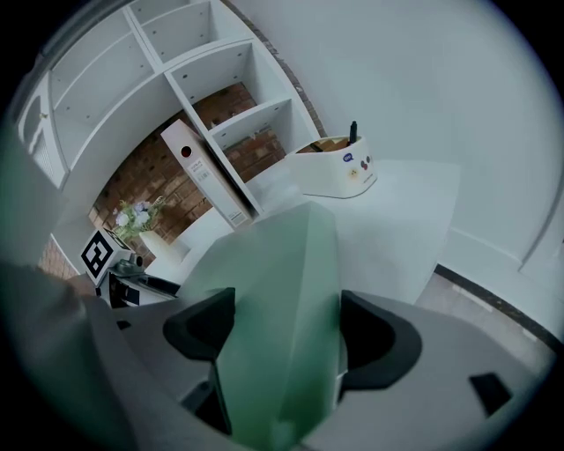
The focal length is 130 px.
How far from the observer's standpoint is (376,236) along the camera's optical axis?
0.136 metres

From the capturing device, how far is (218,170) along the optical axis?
0.322 metres

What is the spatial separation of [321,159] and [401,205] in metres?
0.136

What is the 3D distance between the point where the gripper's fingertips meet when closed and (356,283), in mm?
77

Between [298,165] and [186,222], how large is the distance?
0.590 m

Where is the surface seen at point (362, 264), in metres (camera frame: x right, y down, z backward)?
(0.081, 0.040, -0.123)

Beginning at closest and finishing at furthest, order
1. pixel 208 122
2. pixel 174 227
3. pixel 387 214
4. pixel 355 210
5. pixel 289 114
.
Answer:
1. pixel 387 214
2. pixel 355 210
3. pixel 289 114
4. pixel 208 122
5. pixel 174 227

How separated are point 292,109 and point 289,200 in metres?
0.296

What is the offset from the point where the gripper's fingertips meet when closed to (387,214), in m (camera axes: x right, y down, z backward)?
(0.141, -0.068, -0.042)

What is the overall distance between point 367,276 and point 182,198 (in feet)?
2.310

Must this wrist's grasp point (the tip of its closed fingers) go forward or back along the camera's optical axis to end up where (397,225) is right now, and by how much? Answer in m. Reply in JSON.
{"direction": "forward", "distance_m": 0.023}

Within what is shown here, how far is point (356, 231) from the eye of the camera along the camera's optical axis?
0.158m

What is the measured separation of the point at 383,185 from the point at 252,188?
0.485m

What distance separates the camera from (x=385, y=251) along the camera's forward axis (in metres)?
0.118

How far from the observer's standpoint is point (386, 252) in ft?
0.383

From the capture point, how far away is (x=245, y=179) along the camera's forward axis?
0.619 metres

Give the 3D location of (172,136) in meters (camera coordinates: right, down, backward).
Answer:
(-0.258, -0.206, -0.217)

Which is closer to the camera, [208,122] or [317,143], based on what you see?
[317,143]

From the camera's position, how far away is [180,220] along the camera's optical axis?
1.773ft

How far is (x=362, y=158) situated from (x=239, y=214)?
0.982ft

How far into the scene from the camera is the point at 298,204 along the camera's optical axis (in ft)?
0.984

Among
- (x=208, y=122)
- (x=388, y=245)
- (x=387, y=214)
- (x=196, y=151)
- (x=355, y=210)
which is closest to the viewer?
(x=388, y=245)

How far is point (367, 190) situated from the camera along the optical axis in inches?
7.90

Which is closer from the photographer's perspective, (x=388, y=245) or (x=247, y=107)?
(x=388, y=245)

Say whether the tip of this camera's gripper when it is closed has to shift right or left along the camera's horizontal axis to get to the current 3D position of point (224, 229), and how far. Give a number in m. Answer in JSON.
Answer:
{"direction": "left", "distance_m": 0.224}

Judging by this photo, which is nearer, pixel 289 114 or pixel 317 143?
pixel 317 143

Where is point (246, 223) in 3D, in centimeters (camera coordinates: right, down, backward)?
(-10.3, -0.8, -35.3)
